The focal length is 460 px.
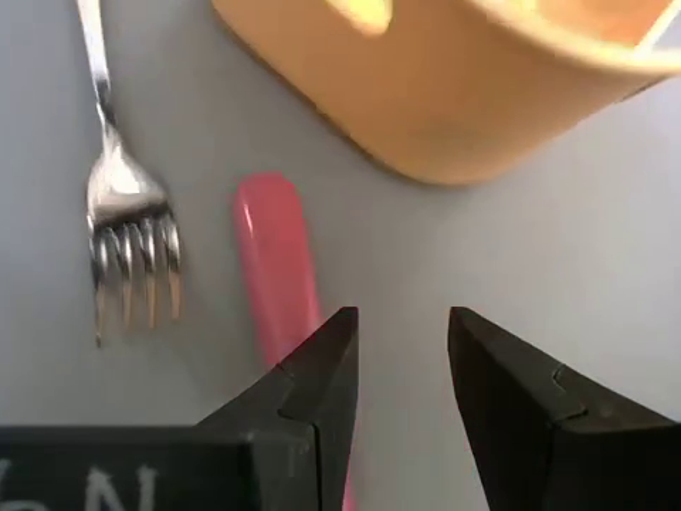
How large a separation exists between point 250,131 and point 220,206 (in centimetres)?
2.7

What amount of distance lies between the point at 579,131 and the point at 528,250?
0.06 m

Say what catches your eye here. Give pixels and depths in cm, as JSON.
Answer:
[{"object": "red handle", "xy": [274, 256], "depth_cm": 12.8}]

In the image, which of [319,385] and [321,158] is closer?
[319,385]

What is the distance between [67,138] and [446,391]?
13.0cm

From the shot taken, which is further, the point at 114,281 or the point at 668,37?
the point at 668,37

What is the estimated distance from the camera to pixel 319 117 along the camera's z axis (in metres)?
0.15

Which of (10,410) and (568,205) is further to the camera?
(568,205)

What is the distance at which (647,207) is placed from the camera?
6.35 inches

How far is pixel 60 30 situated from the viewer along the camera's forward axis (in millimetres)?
145

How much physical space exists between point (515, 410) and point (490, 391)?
0.41 inches

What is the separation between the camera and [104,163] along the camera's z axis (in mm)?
134

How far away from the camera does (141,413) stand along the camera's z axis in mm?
116

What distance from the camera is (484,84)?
8.4 centimetres

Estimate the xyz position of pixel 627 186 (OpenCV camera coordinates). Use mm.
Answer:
(107, -26, 163)

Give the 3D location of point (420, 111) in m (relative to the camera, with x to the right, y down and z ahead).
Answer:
(0.019, -0.033, 0.104)

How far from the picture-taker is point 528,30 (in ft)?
0.22

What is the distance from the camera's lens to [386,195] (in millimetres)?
146
